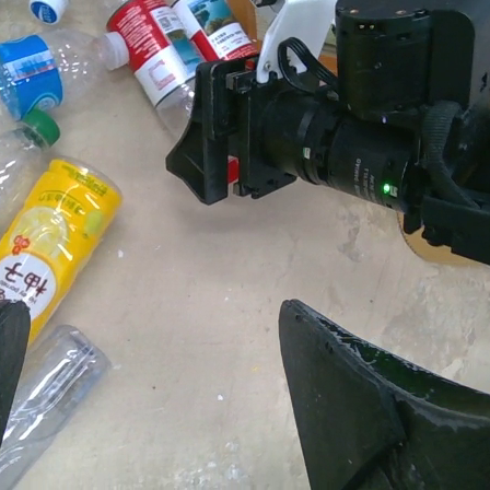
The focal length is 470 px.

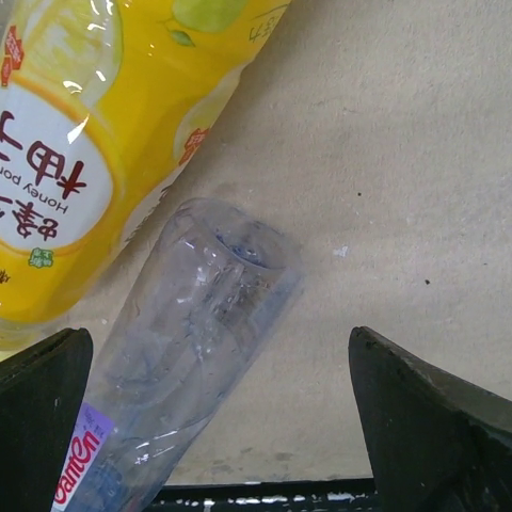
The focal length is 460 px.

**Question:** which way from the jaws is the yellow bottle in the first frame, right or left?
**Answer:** Left

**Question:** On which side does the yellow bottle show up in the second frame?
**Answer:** Left

